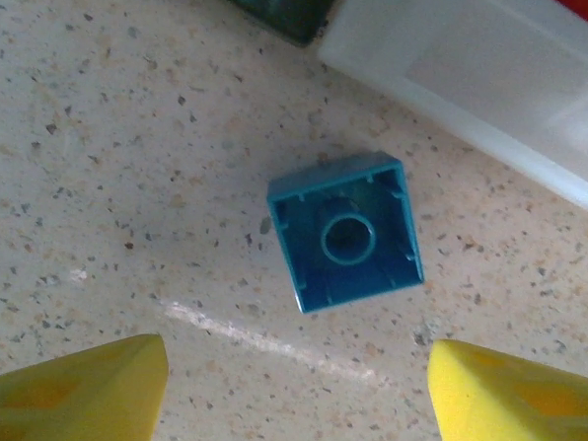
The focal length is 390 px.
Q: From where this photo was taken, how far away is the bench at (93, 128)?
A: 15.4 cm
B: 10.3 cm
A: B
Q: Does the gap between the lens and the white bin at (488, 70) exceed 10 cm?
A: Yes
B: No
A: B
Q: What is the true 3D distance from the white bin at (488, 70) to the bench at (93, 128)?
A: 70.2 cm
B: 36.2 cm
C: 18.6 cm
D: 9.6 cm
A: D
Q: point (198, 338) further than 20 cm from cam
A: No
B: Yes
A: A
